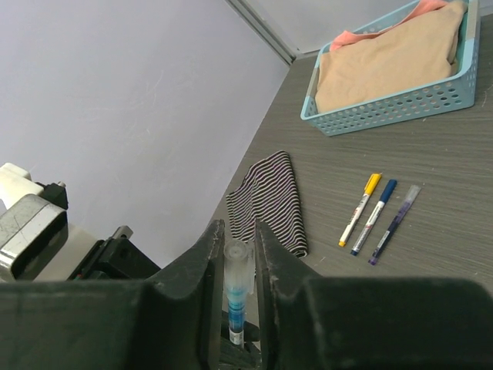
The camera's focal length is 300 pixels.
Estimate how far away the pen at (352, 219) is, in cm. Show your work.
Real size: about 14.0 cm
Opposite edges: (339, 245), (377, 174)
Apparent size = sqrt((377 - 339)^2 + (245 - 174)^2) = 81 px
Depth = focal length * real size / apparent size = 300 * 14.0 / 81 = 51.9 cm
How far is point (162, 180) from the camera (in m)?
0.829
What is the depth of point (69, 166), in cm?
70.4
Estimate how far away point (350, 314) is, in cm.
3.2
